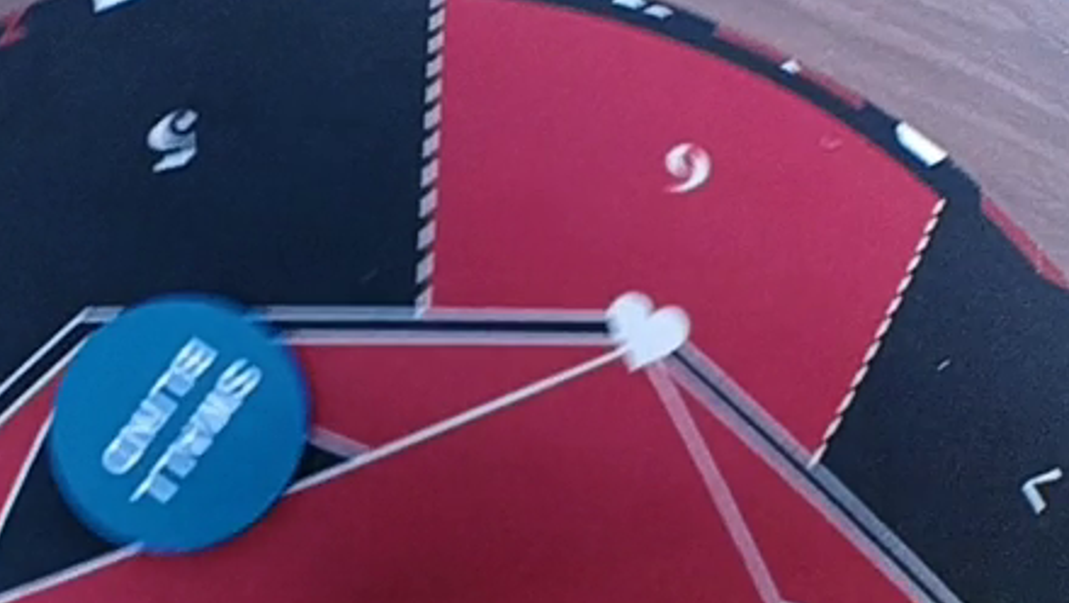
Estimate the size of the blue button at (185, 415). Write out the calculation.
True size ≈ 4.9 cm
Edge pixels: (105, 535), (250, 319)
Size in the image = √((250 − 105)² + (535 − 319)²) = 260 px
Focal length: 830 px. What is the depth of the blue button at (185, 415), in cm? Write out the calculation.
Depth = focal length × true size / size in the image = 830 × 4.9 / 260 = 15.6 cm
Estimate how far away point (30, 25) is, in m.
0.182
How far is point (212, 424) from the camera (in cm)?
14.7
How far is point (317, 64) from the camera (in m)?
0.182
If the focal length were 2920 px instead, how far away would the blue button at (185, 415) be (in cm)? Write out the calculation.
Depth = focal length × true size / size in the image = 2920 × 4.9 / 260 = 55.0 cm
